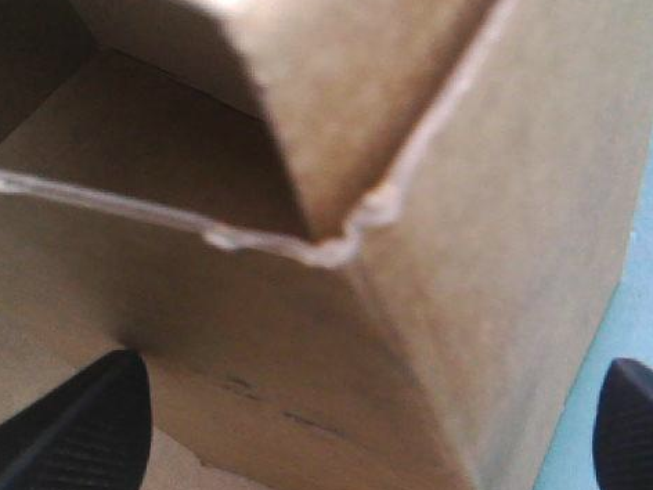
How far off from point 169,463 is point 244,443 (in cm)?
8.5

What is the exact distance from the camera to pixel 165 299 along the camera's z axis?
8.9 cm

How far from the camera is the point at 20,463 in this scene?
0.085 meters

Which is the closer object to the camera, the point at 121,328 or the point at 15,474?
the point at 15,474

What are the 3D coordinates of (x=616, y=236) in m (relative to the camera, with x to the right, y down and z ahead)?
(0.075, -0.002, 0.174)

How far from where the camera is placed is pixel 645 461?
0.102m

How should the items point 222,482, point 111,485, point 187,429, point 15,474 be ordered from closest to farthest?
1. point 15,474
2. point 111,485
3. point 187,429
4. point 222,482

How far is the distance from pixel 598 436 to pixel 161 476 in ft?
0.528

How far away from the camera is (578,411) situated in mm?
215

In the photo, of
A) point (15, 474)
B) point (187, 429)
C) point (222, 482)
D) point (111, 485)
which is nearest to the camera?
point (15, 474)

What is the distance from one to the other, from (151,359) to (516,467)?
8.9 centimetres

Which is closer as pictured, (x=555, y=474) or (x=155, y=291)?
(x=155, y=291)

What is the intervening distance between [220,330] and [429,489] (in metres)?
0.062

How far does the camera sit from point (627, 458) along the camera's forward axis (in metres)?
0.107

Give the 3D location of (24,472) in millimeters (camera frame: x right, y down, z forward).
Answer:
(-35, 27, 84)

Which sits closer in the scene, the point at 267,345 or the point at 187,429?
the point at 267,345

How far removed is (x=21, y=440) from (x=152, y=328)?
0.073 ft

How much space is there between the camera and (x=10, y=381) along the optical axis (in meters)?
0.268

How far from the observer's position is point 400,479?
130 mm

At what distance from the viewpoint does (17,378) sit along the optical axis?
268mm

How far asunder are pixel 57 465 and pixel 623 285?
19.6cm

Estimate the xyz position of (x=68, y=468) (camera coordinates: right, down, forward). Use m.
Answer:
(-0.034, 0.030, 0.095)

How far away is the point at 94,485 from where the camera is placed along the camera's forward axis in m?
0.104
